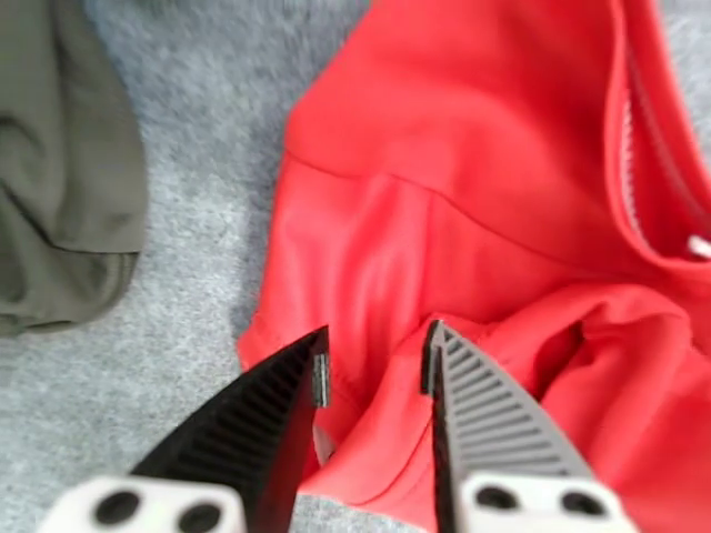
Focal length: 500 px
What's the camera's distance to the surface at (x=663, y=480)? 13.4 cm.
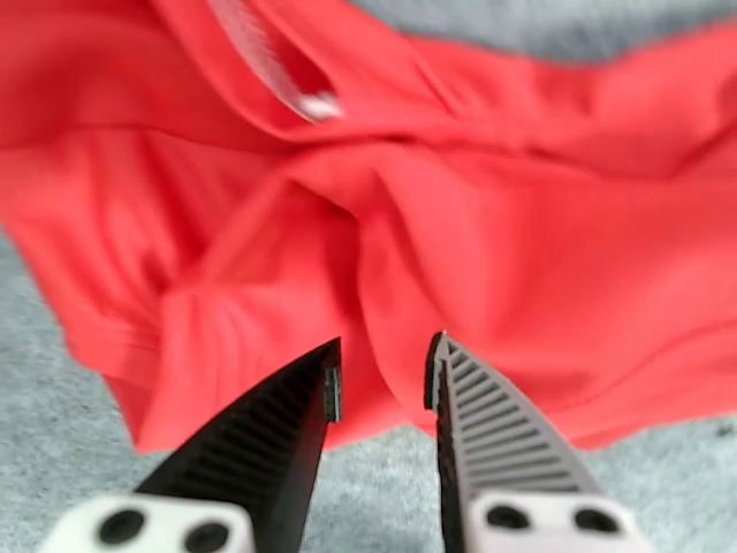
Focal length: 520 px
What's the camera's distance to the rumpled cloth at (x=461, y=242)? 14.4 cm.
